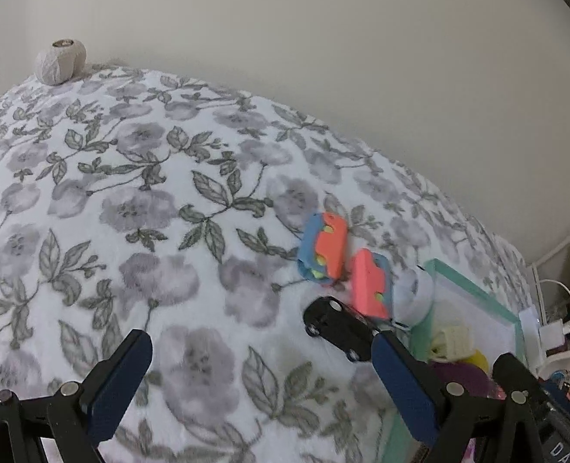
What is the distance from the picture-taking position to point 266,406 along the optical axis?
0.541ft

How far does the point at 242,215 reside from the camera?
25.7cm

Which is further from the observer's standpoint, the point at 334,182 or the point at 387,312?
the point at 334,182

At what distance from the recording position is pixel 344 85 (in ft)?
1.253

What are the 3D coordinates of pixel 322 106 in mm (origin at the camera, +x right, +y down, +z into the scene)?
(67, -211, 413)

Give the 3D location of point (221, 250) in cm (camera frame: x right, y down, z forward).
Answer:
(-5.6, 1.6, 22.8)

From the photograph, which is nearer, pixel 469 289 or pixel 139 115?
pixel 469 289

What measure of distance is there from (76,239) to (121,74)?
37.7cm

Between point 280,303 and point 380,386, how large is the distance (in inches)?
4.72

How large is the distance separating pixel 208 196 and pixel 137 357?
0.641ft

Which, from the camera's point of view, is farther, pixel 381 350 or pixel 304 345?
pixel 304 345

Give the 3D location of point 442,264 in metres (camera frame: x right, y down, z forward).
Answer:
(0.183, 0.034, 0.267)

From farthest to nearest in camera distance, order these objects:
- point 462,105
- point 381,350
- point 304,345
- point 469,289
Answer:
point 462,105, point 469,289, point 304,345, point 381,350

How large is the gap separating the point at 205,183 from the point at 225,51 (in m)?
0.292

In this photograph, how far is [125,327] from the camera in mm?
164

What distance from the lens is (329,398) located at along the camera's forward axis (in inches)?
7.12

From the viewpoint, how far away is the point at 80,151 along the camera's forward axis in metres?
0.244

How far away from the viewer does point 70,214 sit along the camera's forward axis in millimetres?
198

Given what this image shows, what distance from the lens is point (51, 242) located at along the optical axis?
0.578 ft

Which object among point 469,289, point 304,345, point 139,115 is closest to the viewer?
point 304,345

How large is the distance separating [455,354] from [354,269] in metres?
0.130

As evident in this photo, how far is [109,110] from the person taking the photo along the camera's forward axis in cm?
30.1

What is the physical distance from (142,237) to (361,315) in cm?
20.3
